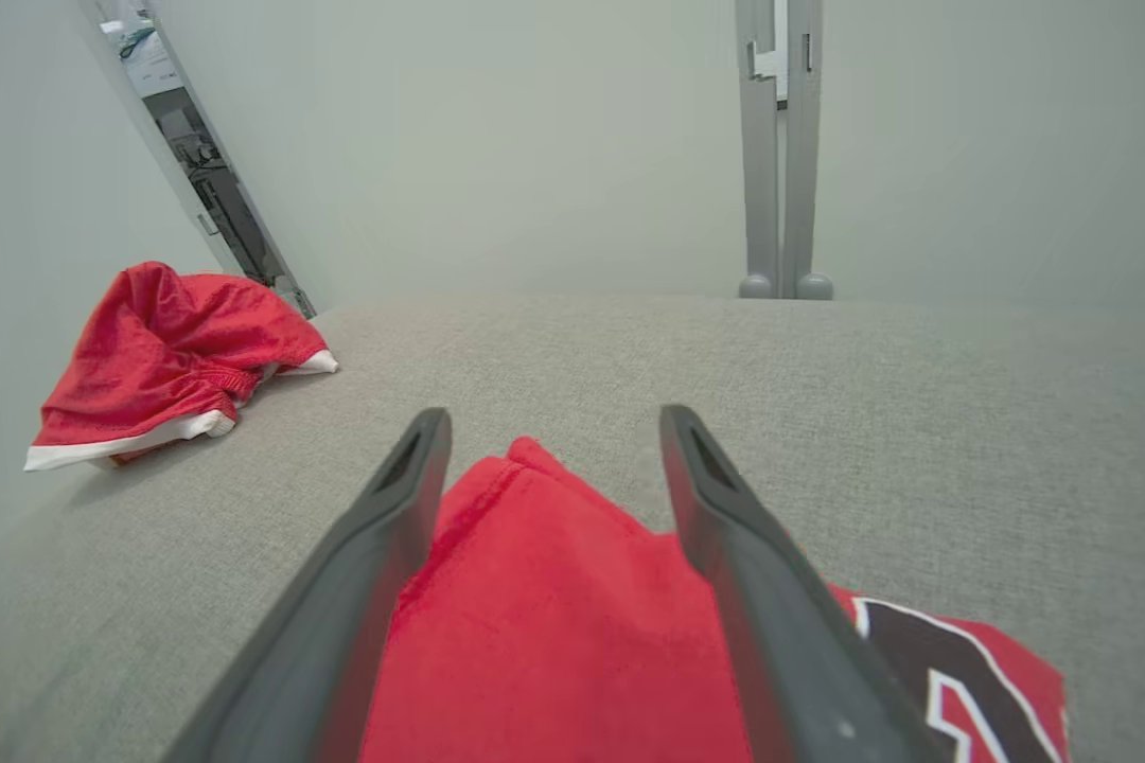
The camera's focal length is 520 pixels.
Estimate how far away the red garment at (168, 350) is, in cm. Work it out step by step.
Physical size ≈ 13.9 cm
Edges: (151, 262), (186, 437)
Size in pixels = √((186 - 151)² + (437 - 262)²) = 178 px
Distance = focal length × physical size / size in pixels = 520 × 13.9 / 178 = 40.6 cm
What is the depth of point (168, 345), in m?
0.408
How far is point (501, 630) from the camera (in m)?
0.160
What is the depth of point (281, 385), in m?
0.453
